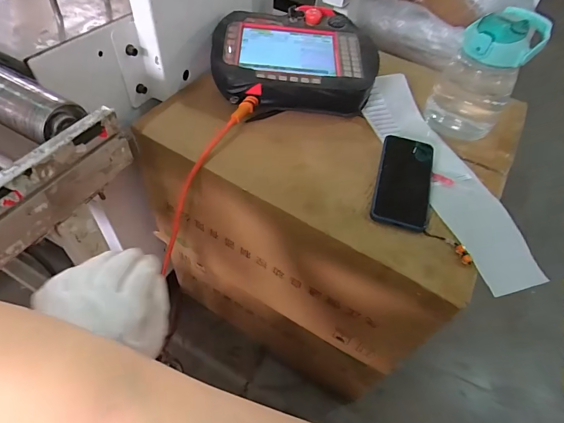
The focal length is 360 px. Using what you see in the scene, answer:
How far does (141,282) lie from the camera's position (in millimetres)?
286

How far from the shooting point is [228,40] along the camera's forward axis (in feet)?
1.97

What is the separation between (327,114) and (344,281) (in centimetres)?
29.1

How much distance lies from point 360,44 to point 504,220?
377mm

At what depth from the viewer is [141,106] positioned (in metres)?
0.62

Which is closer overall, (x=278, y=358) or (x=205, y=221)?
(x=205, y=221)

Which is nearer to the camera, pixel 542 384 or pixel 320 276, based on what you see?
pixel 320 276

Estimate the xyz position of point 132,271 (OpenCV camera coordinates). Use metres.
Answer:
(-0.120, 0.048, 0.285)

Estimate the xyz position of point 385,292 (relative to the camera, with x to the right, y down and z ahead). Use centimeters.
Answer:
(14.1, 11.0, 48.1)

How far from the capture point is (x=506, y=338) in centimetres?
95.7

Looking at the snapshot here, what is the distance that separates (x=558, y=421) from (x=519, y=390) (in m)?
0.10

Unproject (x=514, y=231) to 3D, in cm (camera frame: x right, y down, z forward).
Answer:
(34.0, 2.9, 51.9)

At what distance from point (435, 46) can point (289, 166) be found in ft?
2.33

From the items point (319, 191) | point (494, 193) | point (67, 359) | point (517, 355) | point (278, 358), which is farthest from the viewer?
point (517, 355)

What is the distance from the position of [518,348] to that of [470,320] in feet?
0.41

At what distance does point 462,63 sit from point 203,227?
1.705ft

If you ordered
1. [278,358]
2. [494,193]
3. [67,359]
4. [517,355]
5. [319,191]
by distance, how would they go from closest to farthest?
[67,359]
[319,191]
[494,193]
[278,358]
[517,355]

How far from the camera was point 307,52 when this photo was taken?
617 millimetres

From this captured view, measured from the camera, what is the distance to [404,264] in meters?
0.45

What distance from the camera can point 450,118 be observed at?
73.1 cm

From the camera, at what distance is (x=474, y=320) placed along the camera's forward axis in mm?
1006

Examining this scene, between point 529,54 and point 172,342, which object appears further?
point 172,342

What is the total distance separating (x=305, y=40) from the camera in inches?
25.14
